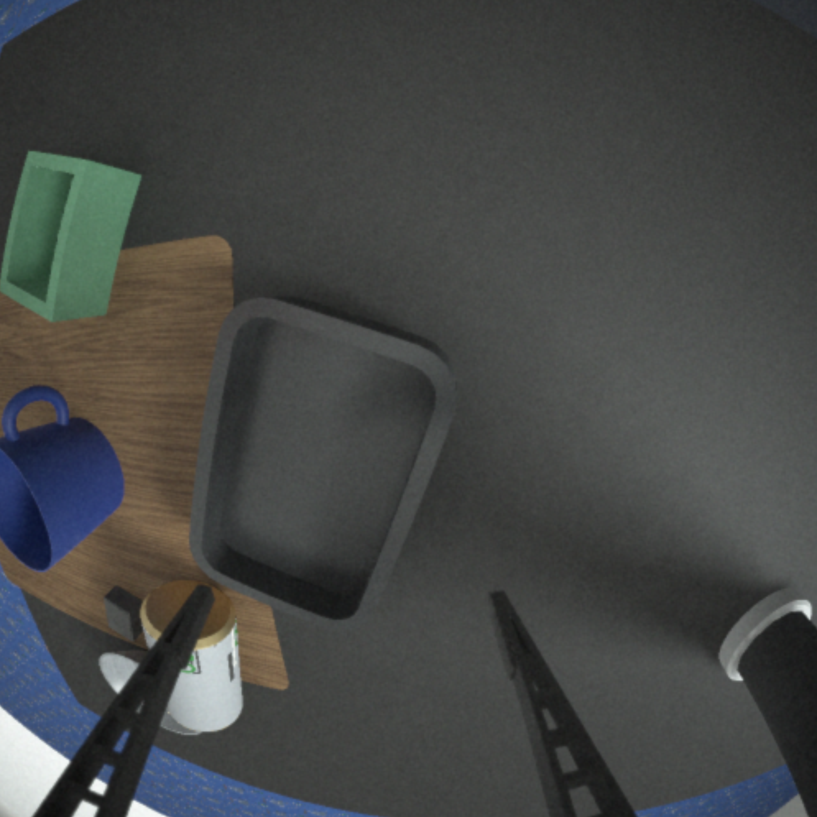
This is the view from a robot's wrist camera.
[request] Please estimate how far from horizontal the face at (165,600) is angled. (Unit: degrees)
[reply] Approximately 90 degrees.
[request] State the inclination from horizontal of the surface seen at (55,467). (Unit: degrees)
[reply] Approximately 86 degrees.
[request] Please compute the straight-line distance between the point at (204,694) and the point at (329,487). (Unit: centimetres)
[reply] Approximately 18.4 cm.
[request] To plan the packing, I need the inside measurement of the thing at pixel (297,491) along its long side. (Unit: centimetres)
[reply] Approximately 15.3 cm.
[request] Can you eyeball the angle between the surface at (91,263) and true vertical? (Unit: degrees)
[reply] Approximately 0 degrees.
